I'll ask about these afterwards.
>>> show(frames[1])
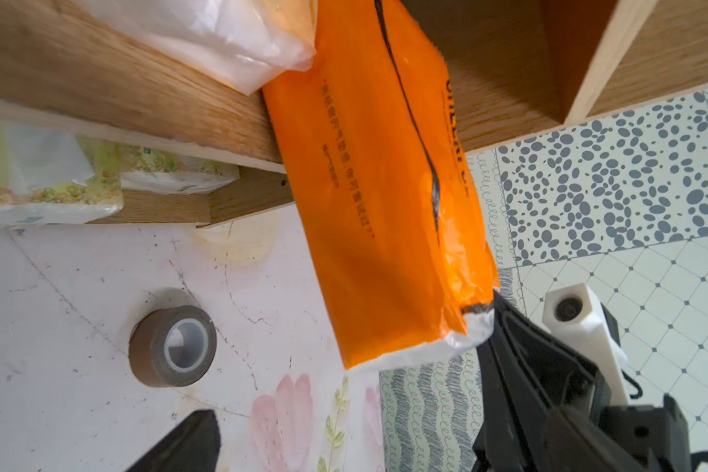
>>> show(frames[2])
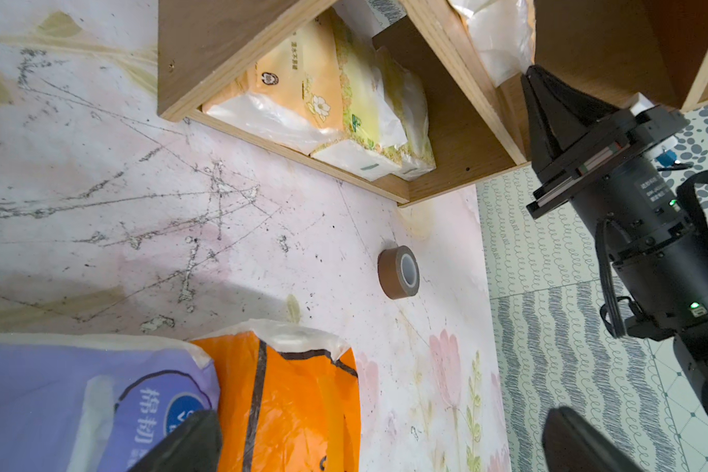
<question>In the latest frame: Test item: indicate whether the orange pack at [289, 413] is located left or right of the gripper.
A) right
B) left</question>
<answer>B)</answer>
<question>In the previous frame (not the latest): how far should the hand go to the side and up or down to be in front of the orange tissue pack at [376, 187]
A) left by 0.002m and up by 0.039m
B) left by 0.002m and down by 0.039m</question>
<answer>A)</answer>
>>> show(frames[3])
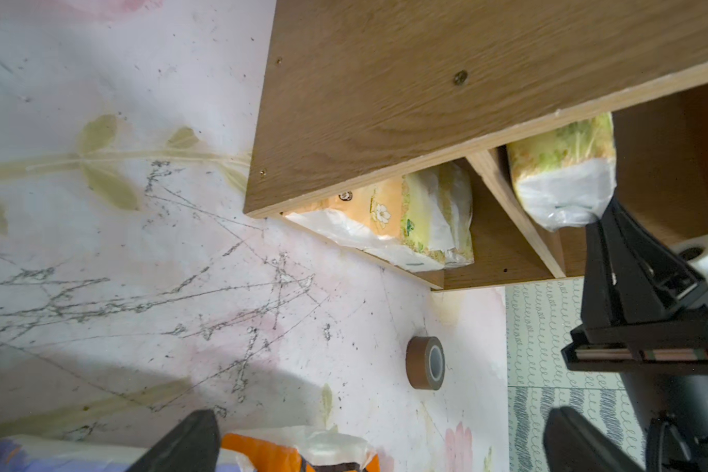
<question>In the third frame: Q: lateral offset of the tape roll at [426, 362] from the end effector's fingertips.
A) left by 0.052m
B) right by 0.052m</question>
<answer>B)</answer>
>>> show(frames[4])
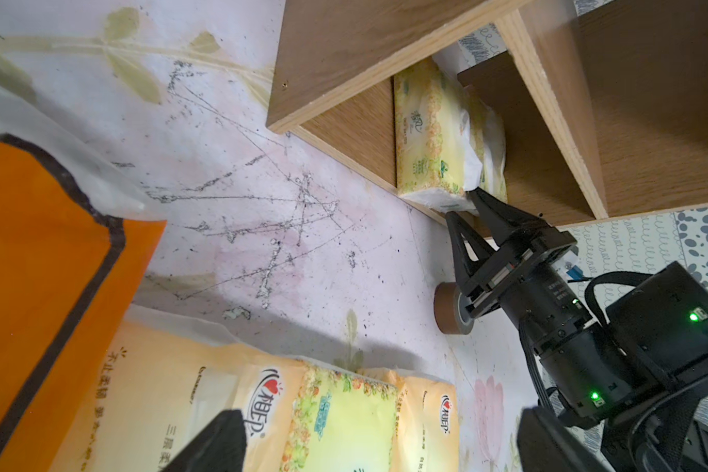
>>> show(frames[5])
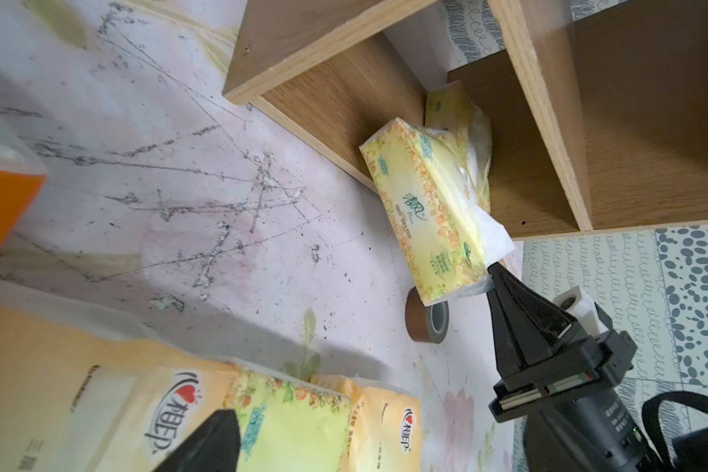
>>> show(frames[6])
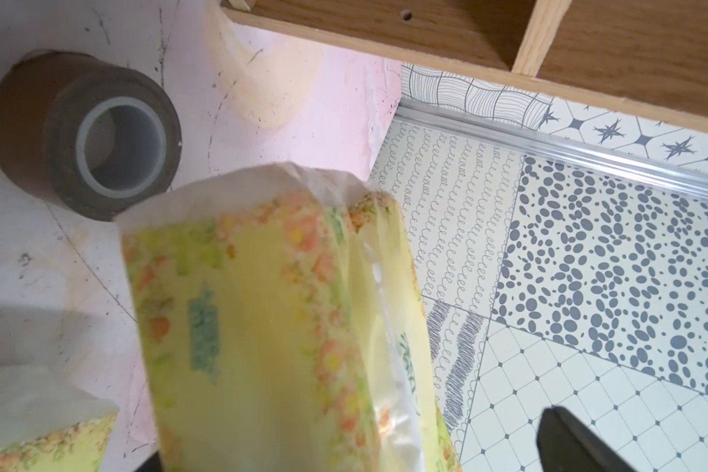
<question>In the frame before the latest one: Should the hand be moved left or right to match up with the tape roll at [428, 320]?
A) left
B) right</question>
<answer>B)</answer>
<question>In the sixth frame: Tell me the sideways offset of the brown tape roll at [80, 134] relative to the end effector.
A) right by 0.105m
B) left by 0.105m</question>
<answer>B)</answer>
